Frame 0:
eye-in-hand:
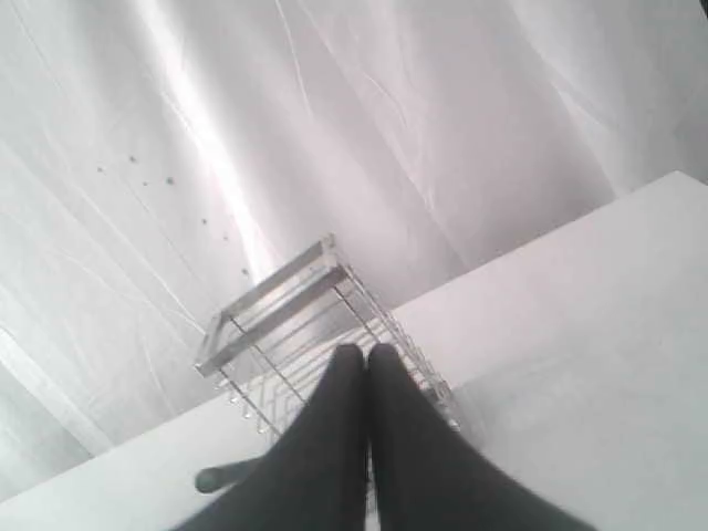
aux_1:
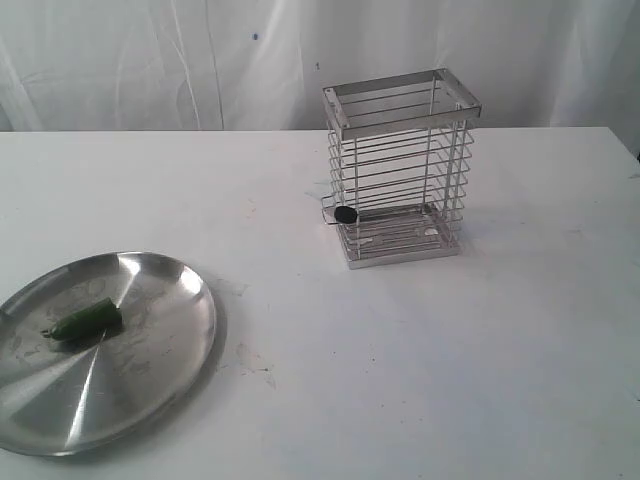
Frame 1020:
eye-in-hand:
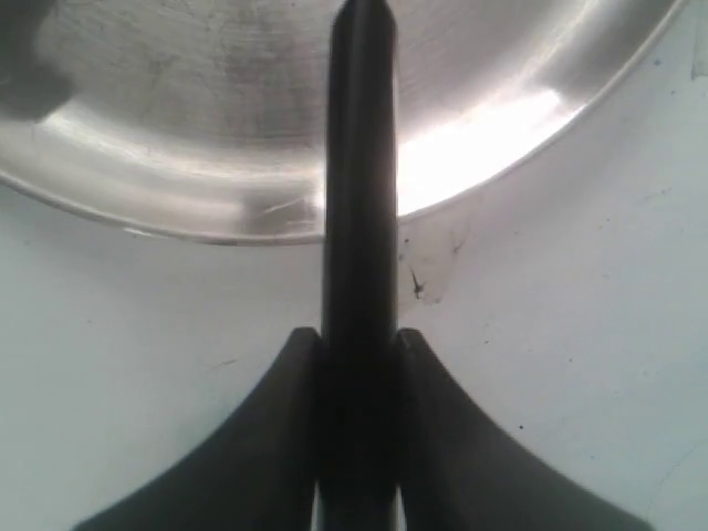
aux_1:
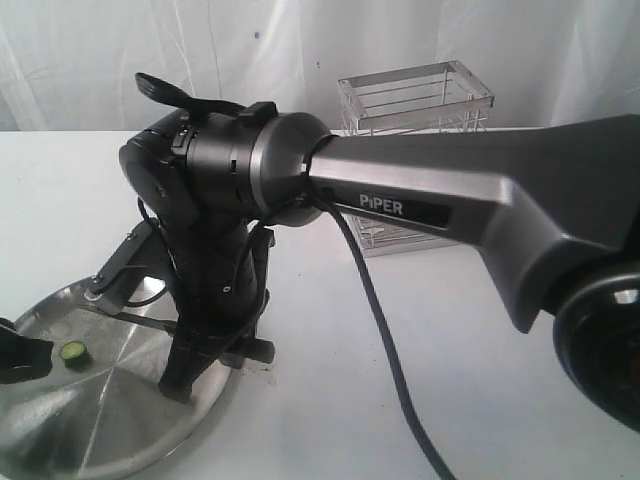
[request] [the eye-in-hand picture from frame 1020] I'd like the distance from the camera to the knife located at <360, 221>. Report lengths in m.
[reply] 0.112
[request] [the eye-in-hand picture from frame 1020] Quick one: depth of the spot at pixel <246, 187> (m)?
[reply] 0.161
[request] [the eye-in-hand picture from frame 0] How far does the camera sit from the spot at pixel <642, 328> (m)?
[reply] 0.490
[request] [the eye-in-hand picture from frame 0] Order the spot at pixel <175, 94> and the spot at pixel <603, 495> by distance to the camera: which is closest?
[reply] spot at pixel <603, 495>
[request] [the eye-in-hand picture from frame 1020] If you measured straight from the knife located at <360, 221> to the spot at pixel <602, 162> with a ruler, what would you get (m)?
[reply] 0.093
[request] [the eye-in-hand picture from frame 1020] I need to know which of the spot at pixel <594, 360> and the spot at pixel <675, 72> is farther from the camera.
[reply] spot at pixel <594, 360>
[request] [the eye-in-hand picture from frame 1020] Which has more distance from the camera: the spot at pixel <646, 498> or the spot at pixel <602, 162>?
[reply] spot at pixel <646, 498>
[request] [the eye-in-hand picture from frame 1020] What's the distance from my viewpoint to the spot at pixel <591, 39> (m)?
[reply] 0.154
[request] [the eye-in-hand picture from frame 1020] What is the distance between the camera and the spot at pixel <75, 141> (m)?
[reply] 0.152
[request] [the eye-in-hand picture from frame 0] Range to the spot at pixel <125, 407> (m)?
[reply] 0.996
